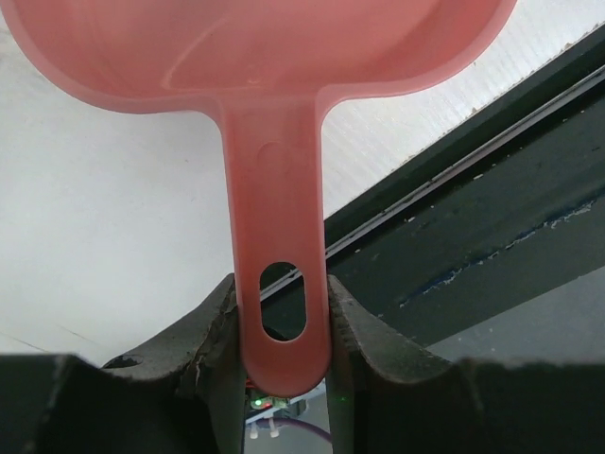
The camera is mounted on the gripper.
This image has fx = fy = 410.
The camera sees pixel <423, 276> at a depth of 285 millimetres.
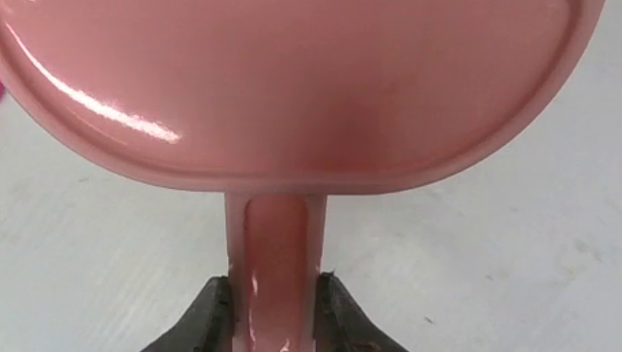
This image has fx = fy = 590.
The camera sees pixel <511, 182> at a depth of 302 millimetres.
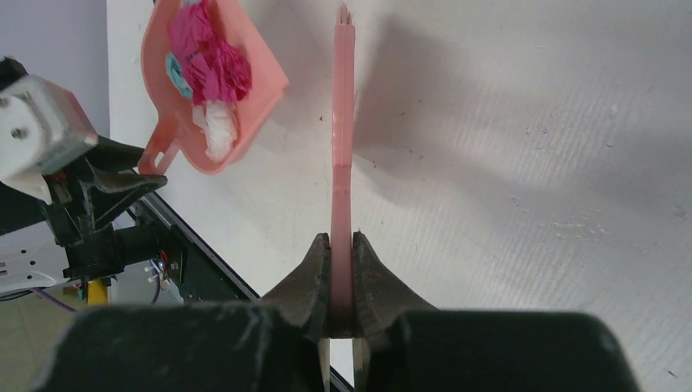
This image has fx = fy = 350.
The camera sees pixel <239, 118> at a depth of 278 millimetres.
